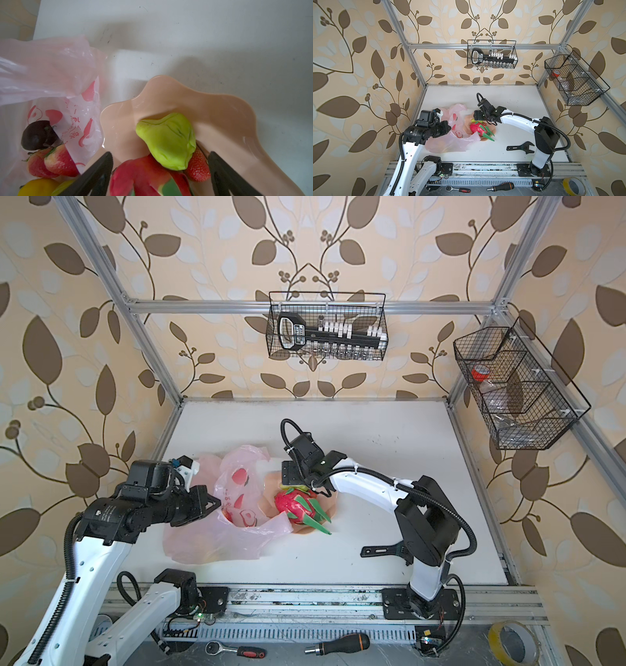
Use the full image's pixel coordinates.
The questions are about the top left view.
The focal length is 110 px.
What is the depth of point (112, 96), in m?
0.241
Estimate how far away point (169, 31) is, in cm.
21.4
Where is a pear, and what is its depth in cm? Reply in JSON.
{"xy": [167, 140], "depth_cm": 12.6}
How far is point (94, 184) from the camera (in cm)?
7.2
